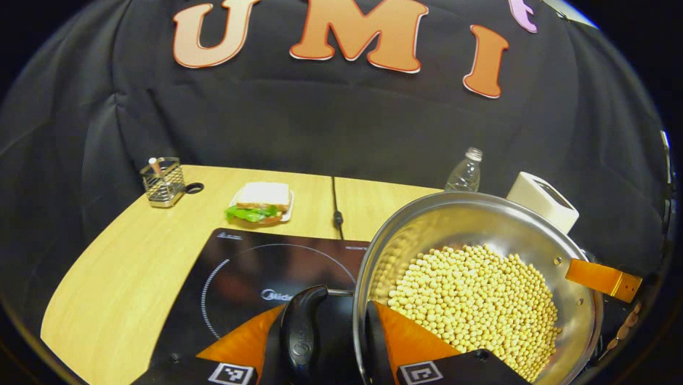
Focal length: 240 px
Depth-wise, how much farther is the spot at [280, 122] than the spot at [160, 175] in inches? 9.0 inches
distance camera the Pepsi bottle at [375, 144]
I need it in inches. not in the image
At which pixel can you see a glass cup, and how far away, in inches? not in frame
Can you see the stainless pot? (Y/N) Y
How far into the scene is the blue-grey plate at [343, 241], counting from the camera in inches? not in frame
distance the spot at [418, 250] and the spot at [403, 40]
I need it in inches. 23.0 inches
